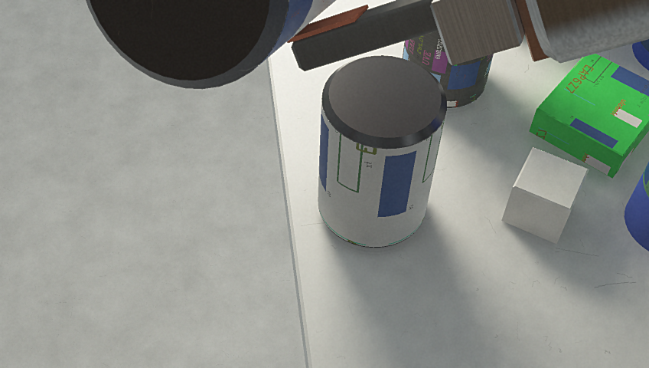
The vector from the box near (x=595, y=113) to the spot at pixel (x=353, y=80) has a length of 20.5 cm.
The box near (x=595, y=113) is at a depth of 61.3 cm.
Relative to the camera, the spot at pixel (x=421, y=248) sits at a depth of 57.0 cm.
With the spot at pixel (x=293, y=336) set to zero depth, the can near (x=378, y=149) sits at -81.0 cm.
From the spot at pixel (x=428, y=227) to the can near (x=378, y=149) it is 11.4 cm.
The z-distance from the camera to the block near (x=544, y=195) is 55.0 cm.
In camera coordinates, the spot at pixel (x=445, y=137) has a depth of 62.9 cm.
